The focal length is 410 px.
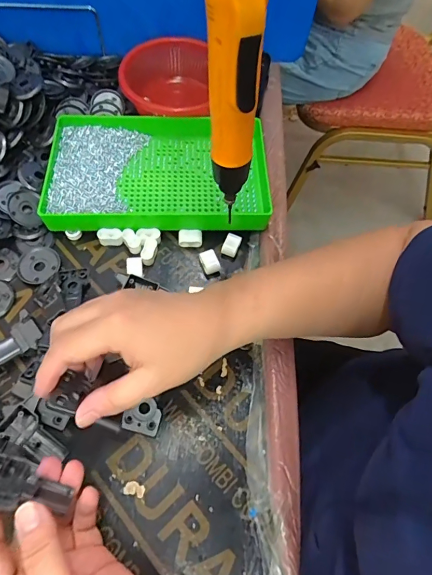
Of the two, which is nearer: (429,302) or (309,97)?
(429,302)

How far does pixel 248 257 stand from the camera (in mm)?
456

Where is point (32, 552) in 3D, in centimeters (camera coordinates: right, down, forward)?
(-10.9, 15.8, 25.1)

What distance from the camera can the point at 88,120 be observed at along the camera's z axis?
479 mm

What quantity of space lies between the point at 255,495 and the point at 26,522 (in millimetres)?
178

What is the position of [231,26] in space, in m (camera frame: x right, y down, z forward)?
(0.008, -0.145, 0.219)

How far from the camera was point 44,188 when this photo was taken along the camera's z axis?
1.426 feet

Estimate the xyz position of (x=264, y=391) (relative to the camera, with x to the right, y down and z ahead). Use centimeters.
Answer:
(4.4, 9.6, 38.4)

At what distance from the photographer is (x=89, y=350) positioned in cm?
27.3

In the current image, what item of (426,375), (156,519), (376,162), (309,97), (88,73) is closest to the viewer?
(426,375)

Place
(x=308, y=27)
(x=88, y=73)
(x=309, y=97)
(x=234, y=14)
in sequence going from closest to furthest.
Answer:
(x=234, y=14) → (x=88, y=73) → (x=308, y=27) → (x=309, y=97)

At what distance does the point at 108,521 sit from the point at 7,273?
0.840ft

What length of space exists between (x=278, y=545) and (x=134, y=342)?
0.669ft

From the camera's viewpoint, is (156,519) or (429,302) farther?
(156,519)

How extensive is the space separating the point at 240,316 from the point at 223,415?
11.9cm

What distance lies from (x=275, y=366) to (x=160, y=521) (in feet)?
0.527

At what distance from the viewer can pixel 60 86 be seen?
50.2 cm

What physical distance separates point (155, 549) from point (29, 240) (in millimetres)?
317

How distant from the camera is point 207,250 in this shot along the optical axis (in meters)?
0.452

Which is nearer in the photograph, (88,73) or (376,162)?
(88,73)

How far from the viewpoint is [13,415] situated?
0.356 metres

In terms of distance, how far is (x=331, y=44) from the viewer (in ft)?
2.778

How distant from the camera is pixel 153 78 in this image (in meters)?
0.537
